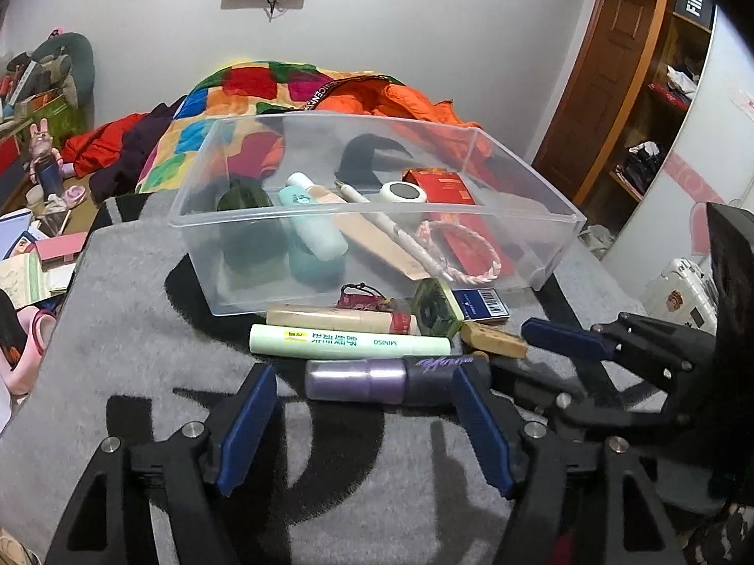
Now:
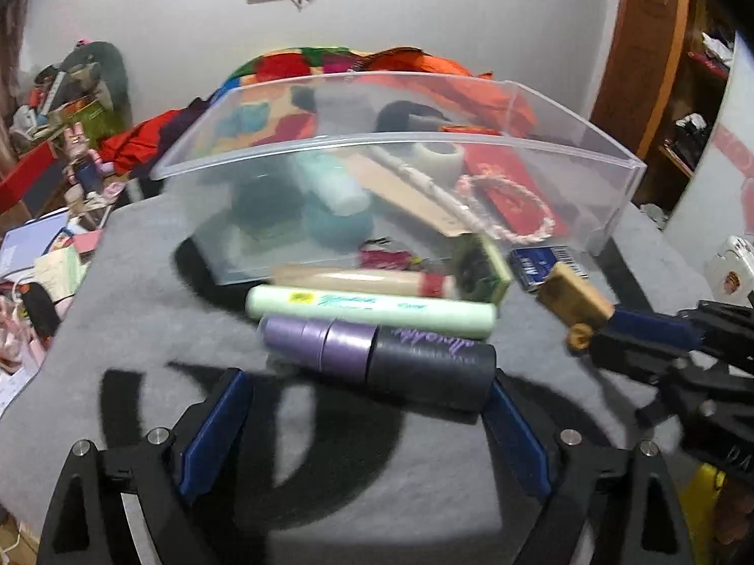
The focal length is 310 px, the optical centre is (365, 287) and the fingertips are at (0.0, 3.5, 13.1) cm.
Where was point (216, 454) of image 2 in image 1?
[250, 445]
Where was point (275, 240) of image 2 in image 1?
[261, 277]
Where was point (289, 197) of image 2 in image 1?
[276, 240]
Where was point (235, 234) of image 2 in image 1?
[226, 271]
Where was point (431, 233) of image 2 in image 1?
[396, 275]
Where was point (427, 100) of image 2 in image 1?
[391, 132]
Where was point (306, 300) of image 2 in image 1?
[300, 338]
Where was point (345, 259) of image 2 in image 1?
[323, 297]
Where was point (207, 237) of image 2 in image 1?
[202, 273]
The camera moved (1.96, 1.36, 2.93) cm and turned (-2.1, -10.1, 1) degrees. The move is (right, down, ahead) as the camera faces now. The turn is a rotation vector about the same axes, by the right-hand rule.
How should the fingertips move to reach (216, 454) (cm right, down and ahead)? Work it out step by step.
In image 1: (250, 445)
Lens distortion: significant, but it mostly cancels in the depth
Corrected for the turn = (250, 445) rotated by (2.1, 10.1, -1) degrees = (313, 425)
Disparity in x = 313 - 216 = 97 px
Pixels from centre = 313 - 365 = -52 px
Depth = (focal length * move right - pixels from centre * move ahead) / disparity = (310 * 1.96 - (-52) * 2.93) / 97 = (607.6 - (-152.36)) / 97 = 759.96 / 97 = 7.8 cm
Right of the camera: about -4.6 cm
Down from the camera: about 5.2 cm
Offset = (right, down, depth) - fingertips = (-4.6, 5.2, 7.8) - (0.0, 3.5, 13.1) = (-4.6, 1.7, -5.3) cm
Between the fingers? no
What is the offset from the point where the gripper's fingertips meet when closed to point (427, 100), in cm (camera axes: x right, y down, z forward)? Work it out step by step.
In image 1: (391, 132)
Lens distortion: too large to triangulate
Estimated depth: about 23.0 cm
Right of the camera: about 5.4 cm
Down from the camera: about -16.3 cm
Offset = (right, down, depth) - fingertips = (5.4, -16.3, 23.0) - (0.0, 3.5, 13.1) = (5.4, -19.8, 9.9) cm
Between the fingers? no
